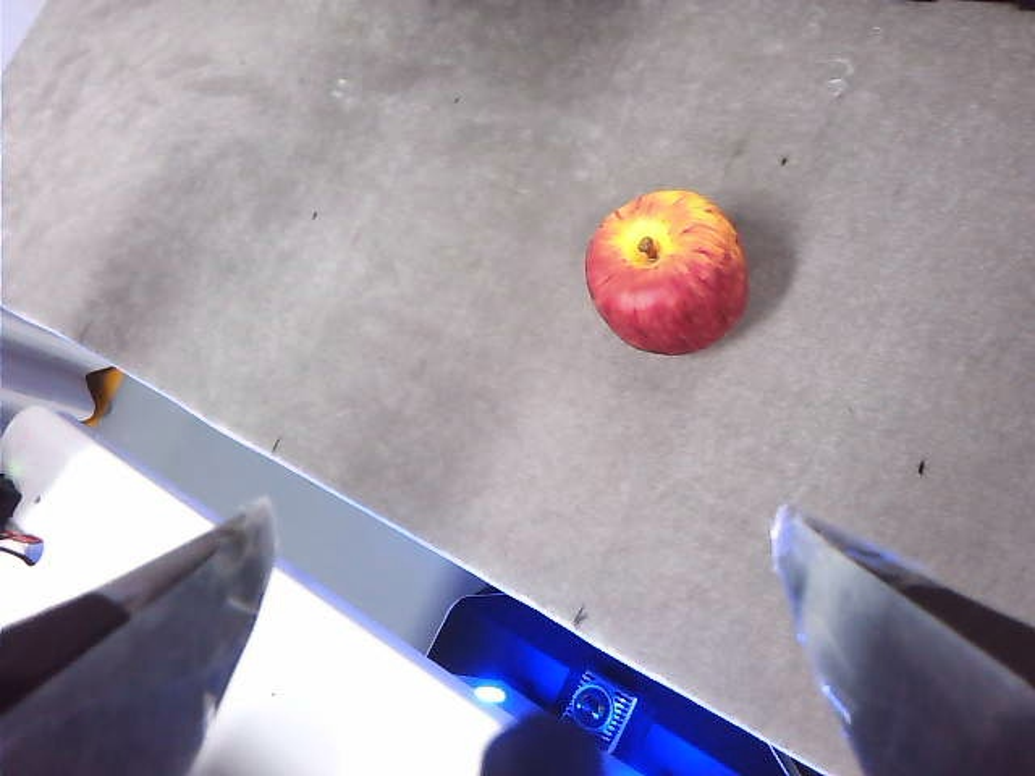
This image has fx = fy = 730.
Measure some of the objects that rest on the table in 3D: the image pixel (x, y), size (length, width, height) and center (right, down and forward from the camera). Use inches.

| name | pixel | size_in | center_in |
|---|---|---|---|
| red yellow apple | [667, 270] | [2.6, 2.5, 2.6] | [2.9, -1.8, 13.4] |

